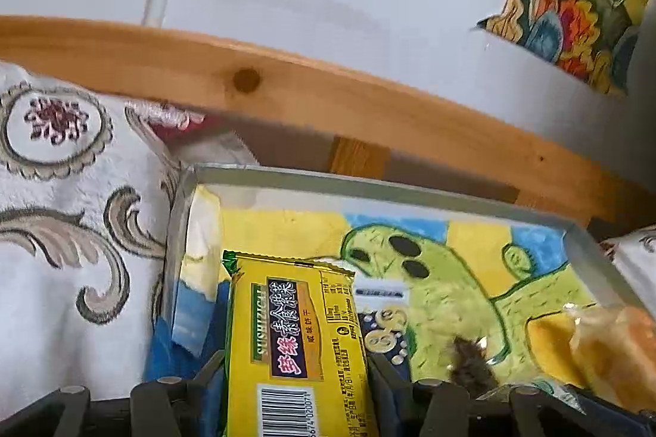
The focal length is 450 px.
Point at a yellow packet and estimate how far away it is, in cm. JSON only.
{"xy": [300, 414], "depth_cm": 12.6}
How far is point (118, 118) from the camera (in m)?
0.23
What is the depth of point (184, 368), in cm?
18.6
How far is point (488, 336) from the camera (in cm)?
27.0
